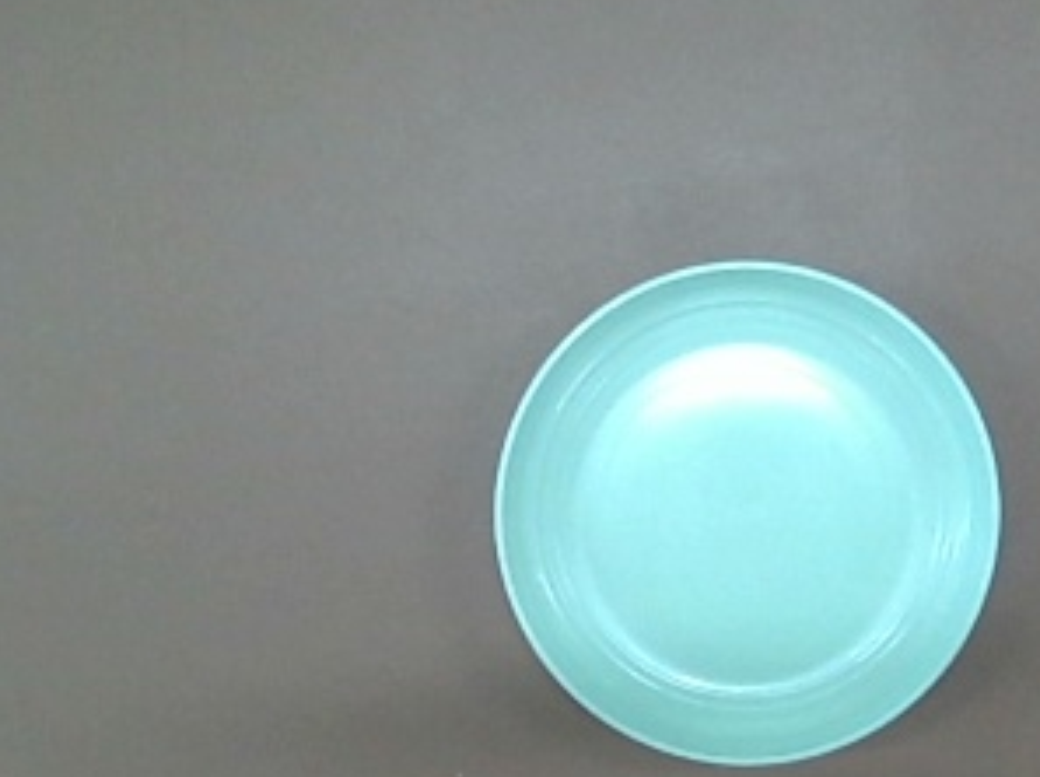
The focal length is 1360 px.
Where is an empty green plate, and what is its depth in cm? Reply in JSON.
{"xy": [751, 516], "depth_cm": 54.7}
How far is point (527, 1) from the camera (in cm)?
52.6
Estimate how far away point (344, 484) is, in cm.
55.0
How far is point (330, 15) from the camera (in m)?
0.526
